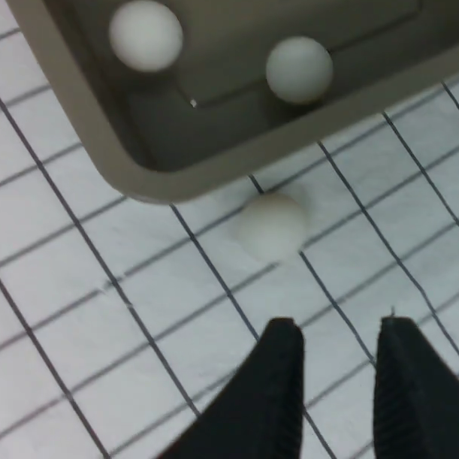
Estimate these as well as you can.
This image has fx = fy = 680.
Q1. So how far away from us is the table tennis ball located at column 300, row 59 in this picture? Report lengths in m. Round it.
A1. It's roughly 0.39 m from the lens.

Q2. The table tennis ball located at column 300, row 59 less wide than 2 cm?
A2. No.

